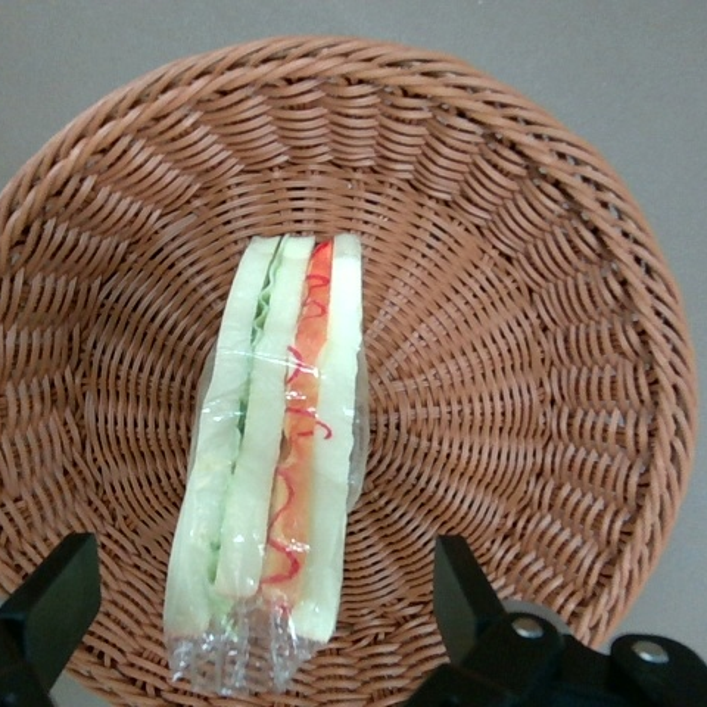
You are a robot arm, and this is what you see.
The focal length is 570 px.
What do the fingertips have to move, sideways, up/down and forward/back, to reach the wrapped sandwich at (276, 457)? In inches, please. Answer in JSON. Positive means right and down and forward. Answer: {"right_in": 0.0, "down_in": -0.8, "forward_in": 0.6}
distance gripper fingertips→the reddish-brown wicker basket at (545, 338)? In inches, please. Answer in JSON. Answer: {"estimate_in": 6.4}
